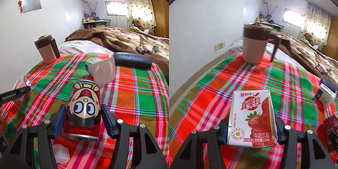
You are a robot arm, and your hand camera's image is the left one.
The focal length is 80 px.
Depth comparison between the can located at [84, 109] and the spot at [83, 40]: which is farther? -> The spot at [83, 40]
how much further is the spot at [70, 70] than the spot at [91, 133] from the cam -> 18.3 centimeters
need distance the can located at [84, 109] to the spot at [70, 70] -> 19.1 centimeters
